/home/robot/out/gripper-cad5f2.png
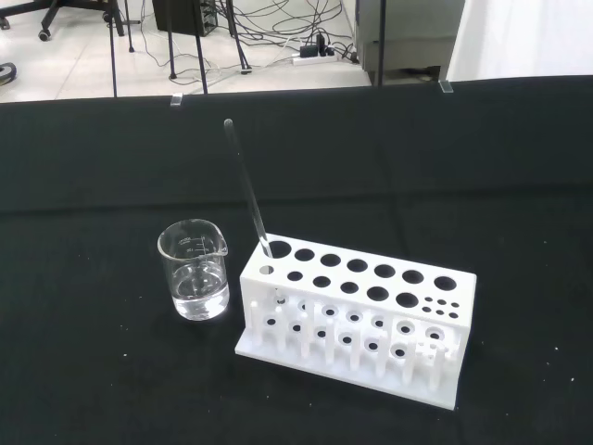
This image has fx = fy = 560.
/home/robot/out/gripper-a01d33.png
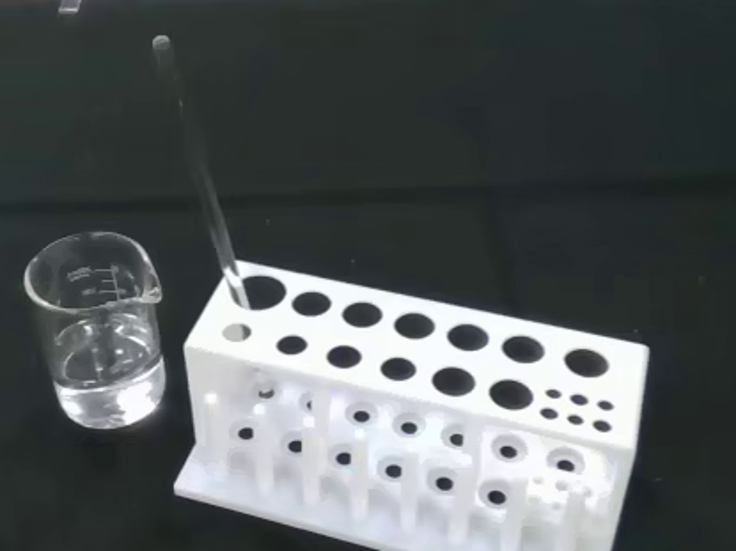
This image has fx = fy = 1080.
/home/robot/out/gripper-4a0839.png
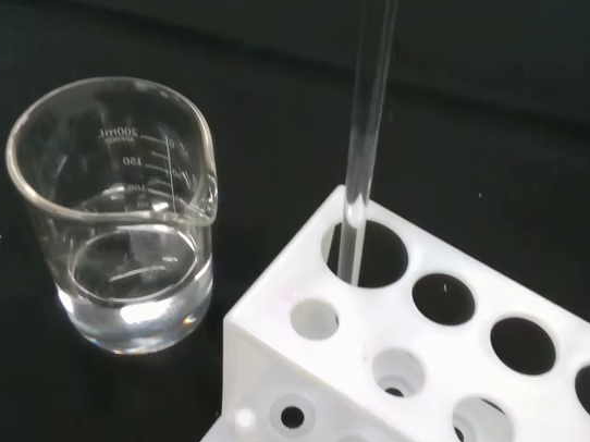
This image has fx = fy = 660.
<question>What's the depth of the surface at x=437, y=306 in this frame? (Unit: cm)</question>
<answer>Around 30.5 centimetres</answer>
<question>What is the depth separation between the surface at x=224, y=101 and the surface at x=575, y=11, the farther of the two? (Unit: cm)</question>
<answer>Around 8.8 centimetres</answer>
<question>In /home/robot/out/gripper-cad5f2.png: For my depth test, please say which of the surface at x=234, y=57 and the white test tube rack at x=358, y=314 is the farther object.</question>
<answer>The surface at x=234, y=57</answer>
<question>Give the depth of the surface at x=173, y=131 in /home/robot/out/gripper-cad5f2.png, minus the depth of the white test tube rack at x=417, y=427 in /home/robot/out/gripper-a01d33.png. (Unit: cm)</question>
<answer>40.3 centimetres</answer>
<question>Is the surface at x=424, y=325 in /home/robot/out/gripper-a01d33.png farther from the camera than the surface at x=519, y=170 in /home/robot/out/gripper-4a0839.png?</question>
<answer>Yes</answer>
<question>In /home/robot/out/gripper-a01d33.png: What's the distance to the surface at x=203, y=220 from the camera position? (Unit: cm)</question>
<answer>Around 77.0 centimetres</answer>
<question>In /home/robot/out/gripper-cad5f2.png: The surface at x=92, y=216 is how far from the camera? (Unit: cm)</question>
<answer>Around 79.2 centimetres</answer>
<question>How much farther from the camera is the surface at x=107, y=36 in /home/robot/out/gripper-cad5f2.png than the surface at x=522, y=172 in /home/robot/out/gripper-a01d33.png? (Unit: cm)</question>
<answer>230.4 centimetres</answer>
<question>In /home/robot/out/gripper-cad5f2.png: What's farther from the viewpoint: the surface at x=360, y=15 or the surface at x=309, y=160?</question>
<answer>The surface at x=360, y=15</answer>
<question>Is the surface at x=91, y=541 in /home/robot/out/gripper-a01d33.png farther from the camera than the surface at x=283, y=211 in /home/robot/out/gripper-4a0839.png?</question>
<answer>Yes</answer>
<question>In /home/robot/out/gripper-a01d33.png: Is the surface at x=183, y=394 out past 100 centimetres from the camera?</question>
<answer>No</answer>
